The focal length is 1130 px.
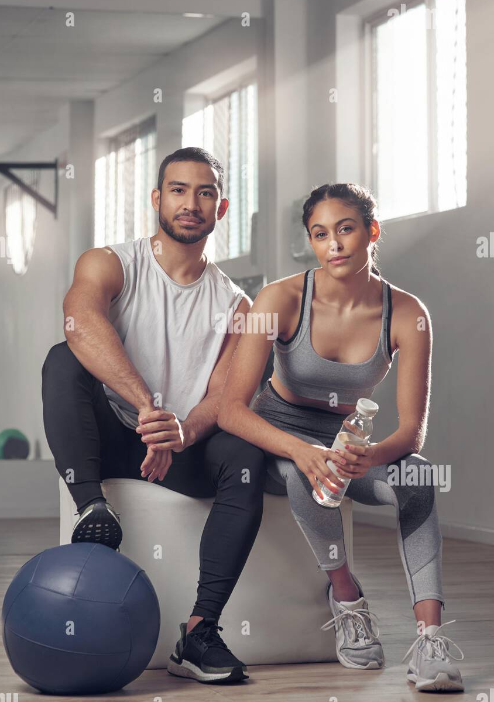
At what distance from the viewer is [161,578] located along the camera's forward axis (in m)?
2.31

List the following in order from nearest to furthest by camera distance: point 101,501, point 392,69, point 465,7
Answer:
point 101,501 → point 465,7 → point 392,69

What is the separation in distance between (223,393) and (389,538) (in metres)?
2.73

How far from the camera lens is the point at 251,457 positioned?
2236 mm

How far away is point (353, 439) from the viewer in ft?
6.99

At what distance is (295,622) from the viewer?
7.76 ft

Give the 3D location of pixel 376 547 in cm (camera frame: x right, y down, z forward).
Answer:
(52, 79, 454)

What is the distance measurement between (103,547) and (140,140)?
4.18m

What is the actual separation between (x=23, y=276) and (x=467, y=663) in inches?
162

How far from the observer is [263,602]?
2.36 m

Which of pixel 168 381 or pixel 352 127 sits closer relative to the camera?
pixel 168 381

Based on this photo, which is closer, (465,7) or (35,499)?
(465,7)

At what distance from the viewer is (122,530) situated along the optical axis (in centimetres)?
231

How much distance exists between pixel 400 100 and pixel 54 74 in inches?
72.7

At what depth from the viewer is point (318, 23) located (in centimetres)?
598

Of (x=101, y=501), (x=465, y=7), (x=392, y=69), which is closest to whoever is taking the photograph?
(x=101, y=501)

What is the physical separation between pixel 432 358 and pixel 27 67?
270 cm

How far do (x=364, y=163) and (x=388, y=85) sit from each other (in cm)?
41

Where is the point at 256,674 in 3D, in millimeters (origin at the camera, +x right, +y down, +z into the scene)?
(19, 643, 2250)

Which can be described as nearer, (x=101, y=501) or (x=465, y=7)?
(x=101, y=501)

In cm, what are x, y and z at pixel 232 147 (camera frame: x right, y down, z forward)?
(-8, -111, 617)

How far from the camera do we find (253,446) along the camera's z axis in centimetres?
226

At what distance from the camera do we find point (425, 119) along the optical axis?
5.30 meters
